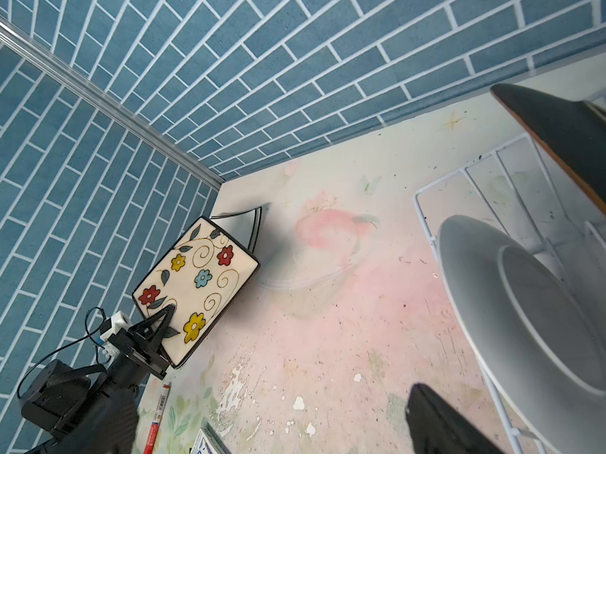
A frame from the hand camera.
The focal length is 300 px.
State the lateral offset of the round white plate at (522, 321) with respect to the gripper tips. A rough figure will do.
right: 7 in
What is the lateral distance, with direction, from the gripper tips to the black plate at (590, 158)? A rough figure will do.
right: 6 in
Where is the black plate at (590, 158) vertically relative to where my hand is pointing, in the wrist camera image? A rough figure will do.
up: 2 in
